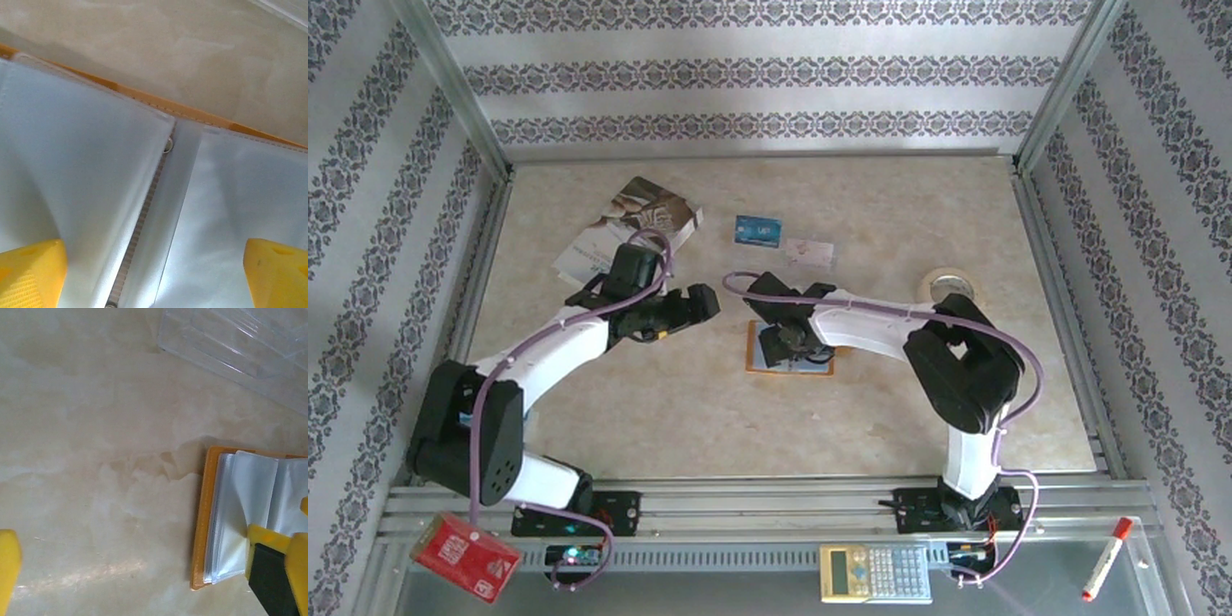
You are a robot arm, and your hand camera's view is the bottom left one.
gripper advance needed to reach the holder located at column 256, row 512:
11.8 centimeters
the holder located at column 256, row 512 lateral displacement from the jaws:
right 8.4 centimeters
